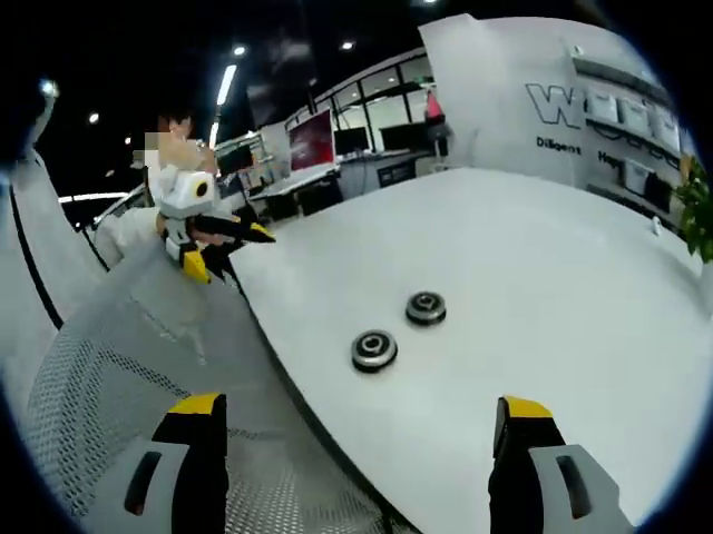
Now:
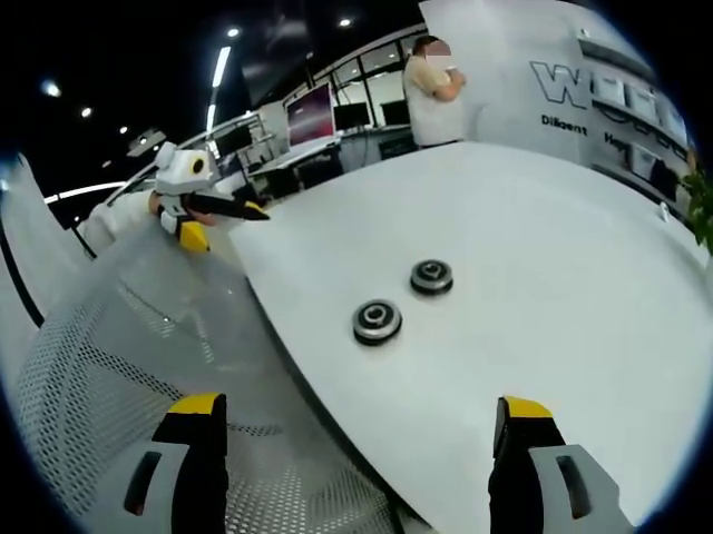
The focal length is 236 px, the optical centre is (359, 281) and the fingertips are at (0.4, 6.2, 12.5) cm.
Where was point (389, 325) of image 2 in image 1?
[385, 353]
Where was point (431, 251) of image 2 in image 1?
[426, 282]
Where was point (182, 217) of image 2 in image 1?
[185, 246]
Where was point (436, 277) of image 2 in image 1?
[429, 308]
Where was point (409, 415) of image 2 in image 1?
[406, 437]
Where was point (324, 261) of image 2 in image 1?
[323, 290]
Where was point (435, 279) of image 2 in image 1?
[428, 310]
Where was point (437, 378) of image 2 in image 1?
[431, 403]
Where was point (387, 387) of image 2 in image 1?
[384, 412]
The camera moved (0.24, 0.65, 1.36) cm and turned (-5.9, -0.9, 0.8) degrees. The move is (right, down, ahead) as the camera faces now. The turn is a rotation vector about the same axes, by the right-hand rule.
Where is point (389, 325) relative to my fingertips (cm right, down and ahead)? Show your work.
Match in image 1: (385, 353)
Lens distortion: small
Without the rotation = (385, 353) rotated by (5.9, 0.9, -0.8) degrees = (389, 327)
Parallax in y = 327 − 325 = 2 px, too small to triangulate
Depth ≈ 19.0 cm
Right of the camera = (x − centre x) × depth / focal length = (389 − 359) × 19.0 / 236 = 2.4 cm
Down from the camera = (y − centre y) × depth / focal length = (325 − 281) × 19.0 / 236 = 3.5 cm
Offset = (right, down, depth) − fingertips = (2.4, 3.5, 19.0) − (0.4, 6.2, 12.5) = (2.0, -2.7, 6.5) cm
Between the fingers? no
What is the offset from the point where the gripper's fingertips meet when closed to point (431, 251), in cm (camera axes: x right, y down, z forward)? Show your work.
Match in image 1: (426, 282)
Lens distortion: small
Without the rotation = (426, 282) rotated by (5.9, 0.9, -0.8) degrees = (430, 257)
Parallax in y = 257 − 251 = 6 px, too small to triangulate
Depth ≈ 28.7 cm
Right of the camera ≈ 9.1 cm
Down from the camera ≈ -3.7 cm
Offset = (right, down, depth) − fingertips = (9.1, -3.7, 28.7) − (0.4, 6.2, 12.5) = (8.7, -9.9, 16.2) cm
Between the fingers? no
